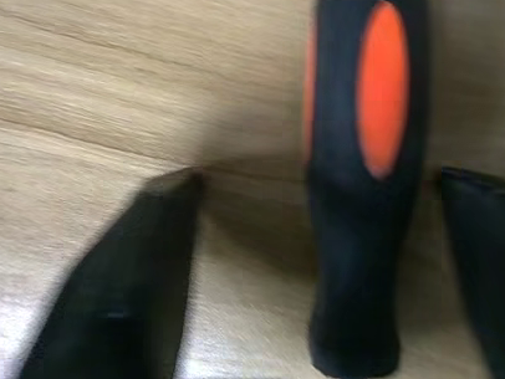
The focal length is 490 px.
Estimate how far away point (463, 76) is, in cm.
11.0
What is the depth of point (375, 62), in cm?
8.9
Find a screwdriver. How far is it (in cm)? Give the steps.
Position in the image: (366, 72)
Endpoints: (306, 170), (421, 170)
Span in the image = 421 - 306 = 115 px
True span ~ 2.2 cm
Distance = focal length * true span / span in the image = 490 * 2.2 / 115 = 9.4 cm
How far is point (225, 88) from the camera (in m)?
0.11
